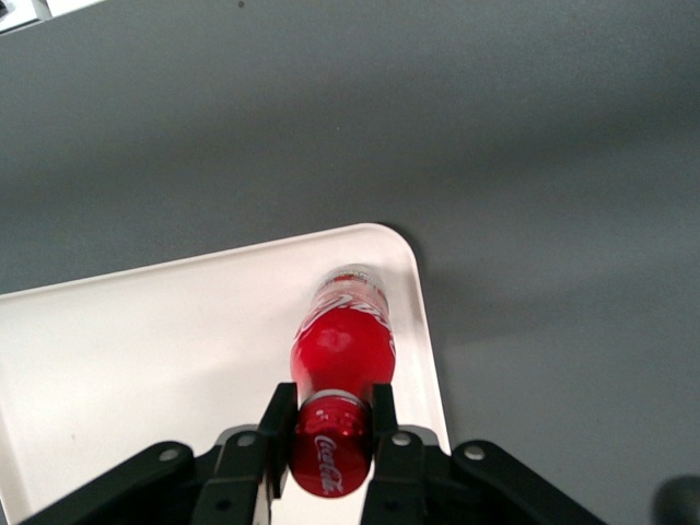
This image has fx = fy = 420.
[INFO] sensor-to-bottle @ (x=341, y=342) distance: 16.1 cm.
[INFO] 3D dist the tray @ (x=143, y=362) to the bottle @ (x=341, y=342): 23.1 cm.
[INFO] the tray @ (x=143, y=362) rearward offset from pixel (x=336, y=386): 18.3 cm.
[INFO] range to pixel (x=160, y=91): 29.8 cm.
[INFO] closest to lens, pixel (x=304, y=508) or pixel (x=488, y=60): Pixel (x=488, y=60).
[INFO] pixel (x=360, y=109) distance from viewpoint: 28.9 cm.
